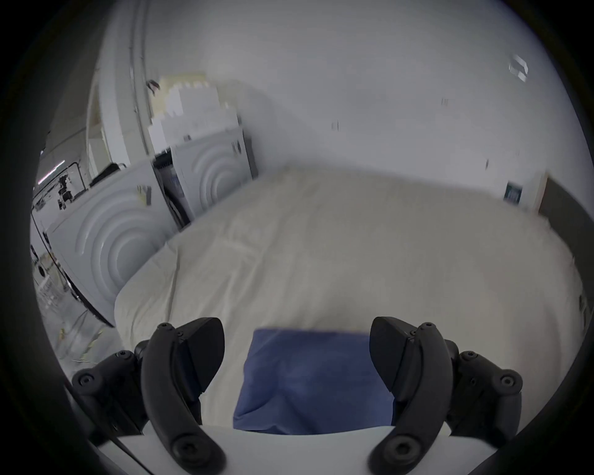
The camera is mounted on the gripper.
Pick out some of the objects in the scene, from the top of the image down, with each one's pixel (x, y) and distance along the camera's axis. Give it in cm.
white foam block: [165, 132]; 58.5 cm
white washing machine: [208, 169]; 84.3 cm

